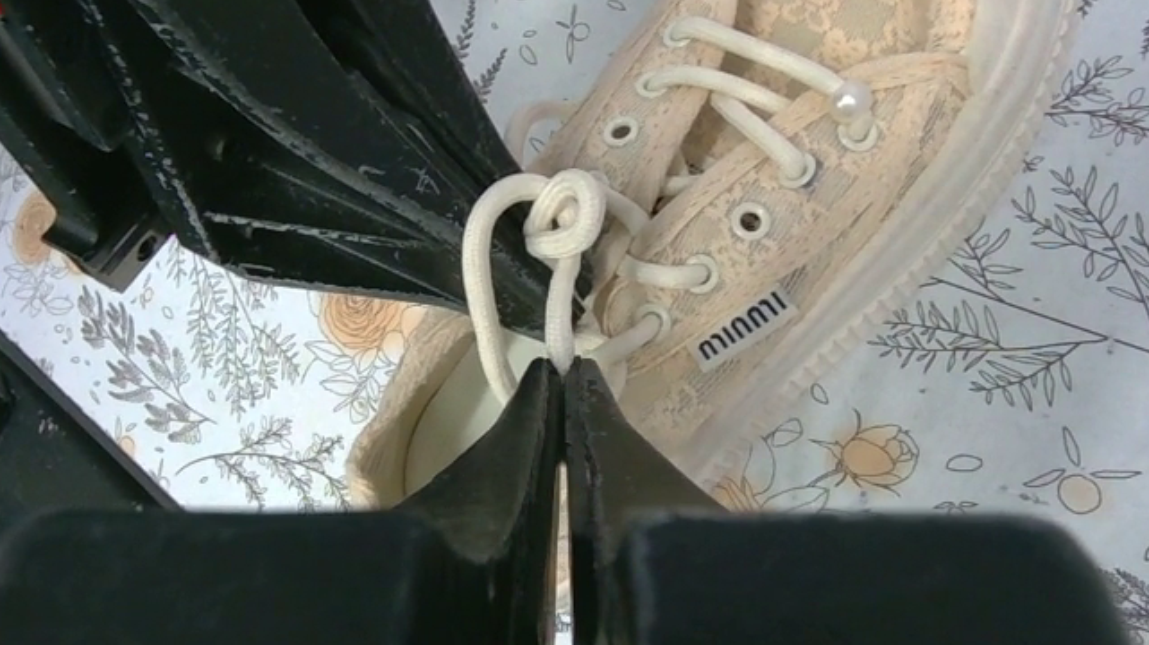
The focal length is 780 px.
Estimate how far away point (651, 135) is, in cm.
18.3
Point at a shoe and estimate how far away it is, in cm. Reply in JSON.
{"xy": [780, 160], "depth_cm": 17.0}
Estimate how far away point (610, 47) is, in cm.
26.2
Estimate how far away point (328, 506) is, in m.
0.283
